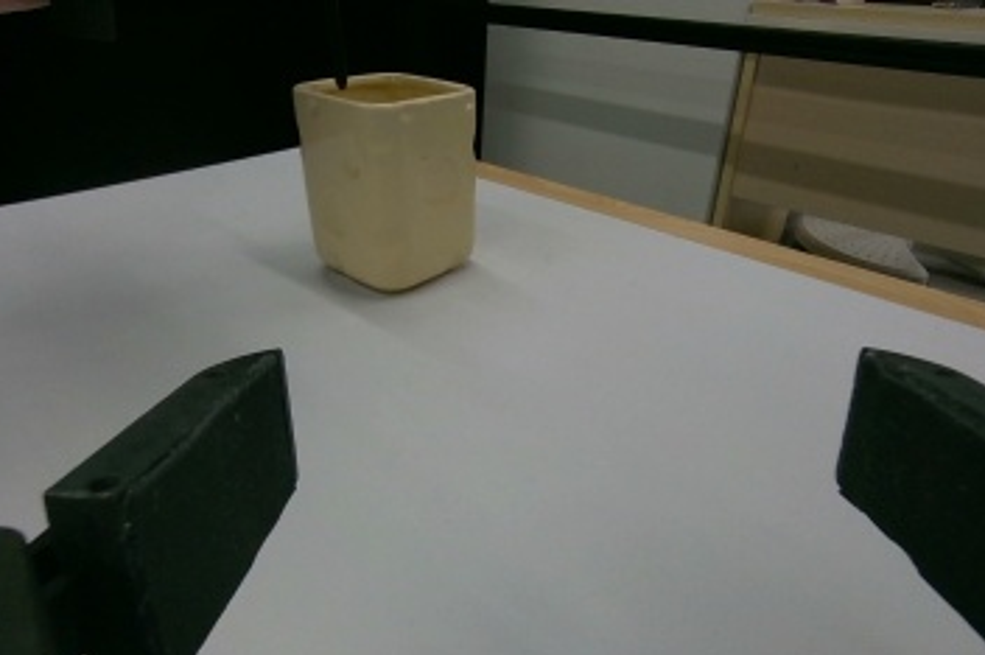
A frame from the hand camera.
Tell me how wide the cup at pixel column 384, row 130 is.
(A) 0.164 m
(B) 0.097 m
(B) 0.097 m
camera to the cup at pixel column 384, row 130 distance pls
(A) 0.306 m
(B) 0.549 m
(A) 0.306 m
